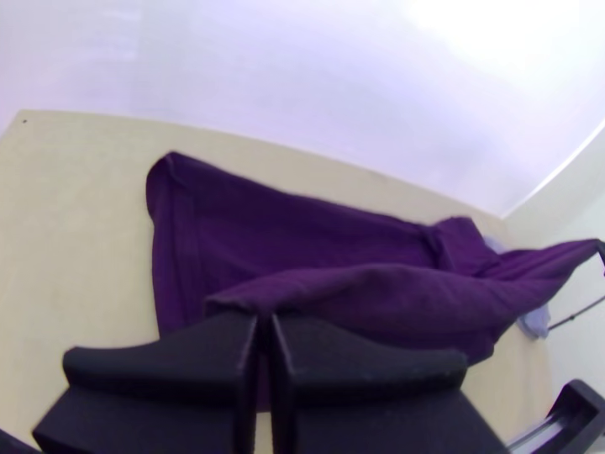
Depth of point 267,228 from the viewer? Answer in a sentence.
The range from the camera to point 267,228 is 30.8 cm.
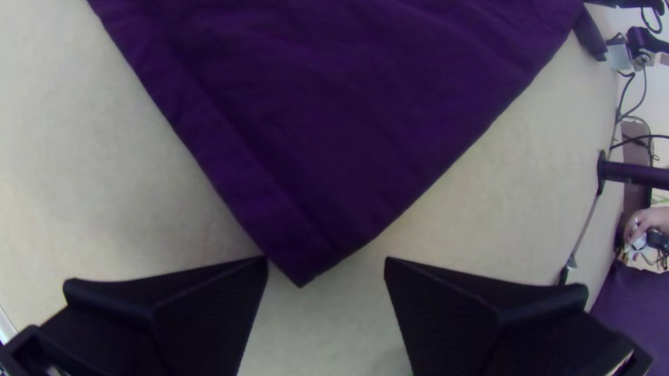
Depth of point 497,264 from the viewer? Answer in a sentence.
The range from the camera to point 497,264 is 16.9 cm.
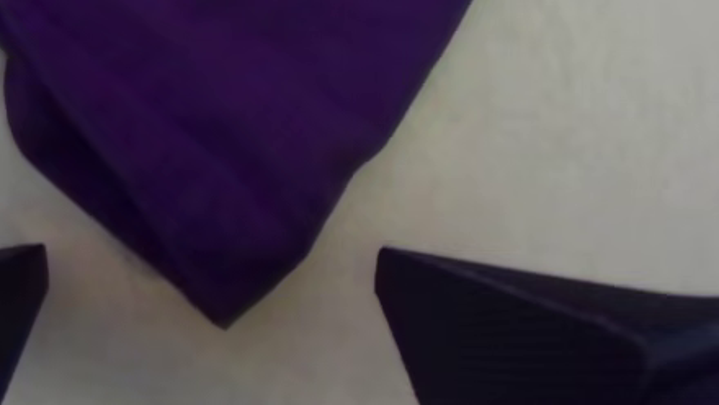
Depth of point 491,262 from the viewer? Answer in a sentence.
The range from the camera to point 491,262 is 16.0 cm.
